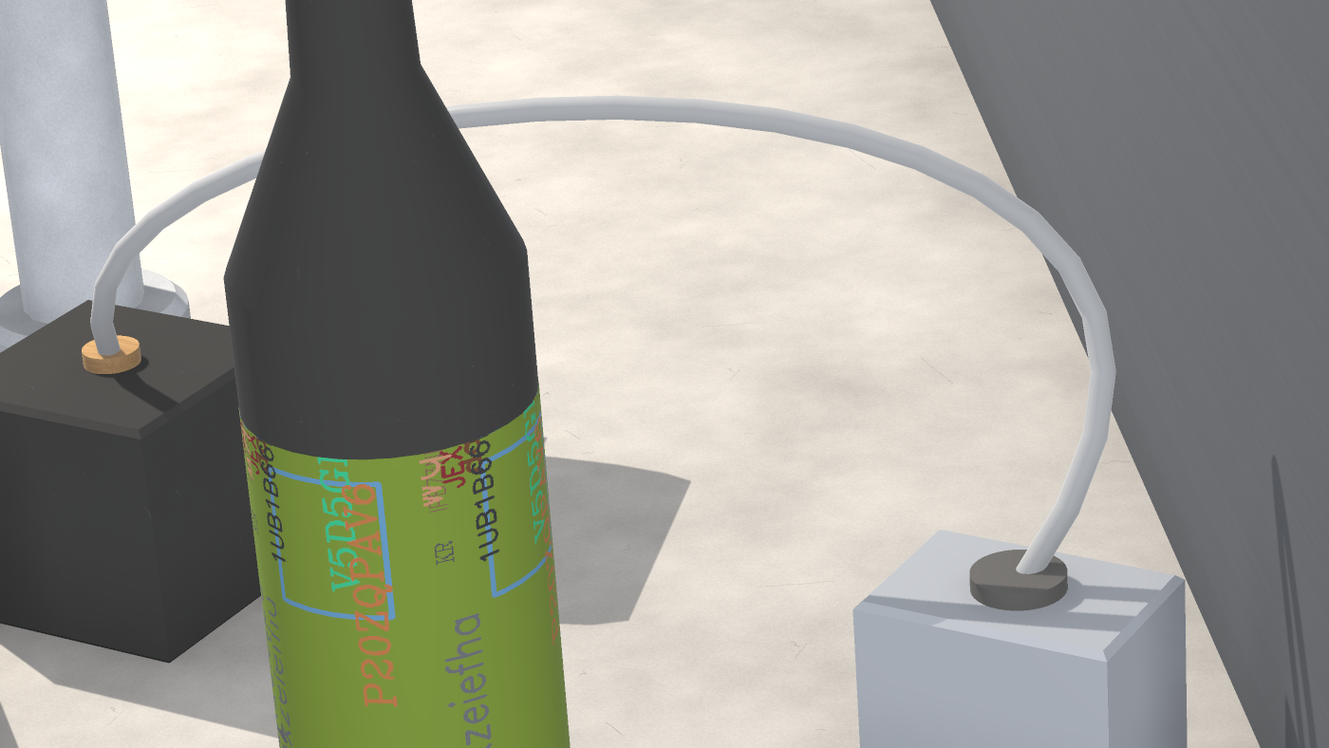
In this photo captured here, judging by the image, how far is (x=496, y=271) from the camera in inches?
38.63

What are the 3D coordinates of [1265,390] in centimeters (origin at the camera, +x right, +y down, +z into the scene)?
(16.0, 0.4, 106.7)

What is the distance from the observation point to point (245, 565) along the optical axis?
1235 mm

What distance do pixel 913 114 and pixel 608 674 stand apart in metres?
0.467

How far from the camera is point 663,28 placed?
67.37 inches

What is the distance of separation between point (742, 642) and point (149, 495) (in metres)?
0.182

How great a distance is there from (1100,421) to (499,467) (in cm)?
18.0

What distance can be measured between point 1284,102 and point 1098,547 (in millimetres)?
264

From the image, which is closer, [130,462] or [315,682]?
[315,682]

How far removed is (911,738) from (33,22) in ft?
1.372

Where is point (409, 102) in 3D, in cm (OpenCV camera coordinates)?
(-6.2, -6.6, 97.0)

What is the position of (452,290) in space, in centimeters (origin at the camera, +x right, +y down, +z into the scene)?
(-5.1, -2.0, 97.1)

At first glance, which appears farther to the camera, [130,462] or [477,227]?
[130,462]

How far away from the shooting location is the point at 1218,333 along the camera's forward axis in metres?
1.128

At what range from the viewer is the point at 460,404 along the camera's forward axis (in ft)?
3.219

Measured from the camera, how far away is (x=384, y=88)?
967 mm

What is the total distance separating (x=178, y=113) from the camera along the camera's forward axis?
165.4 cm

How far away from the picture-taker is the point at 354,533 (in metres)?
0.990

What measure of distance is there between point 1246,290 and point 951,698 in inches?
5.34

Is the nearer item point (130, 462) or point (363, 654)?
point (363, 654)

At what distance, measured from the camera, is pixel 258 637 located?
48.15 inches
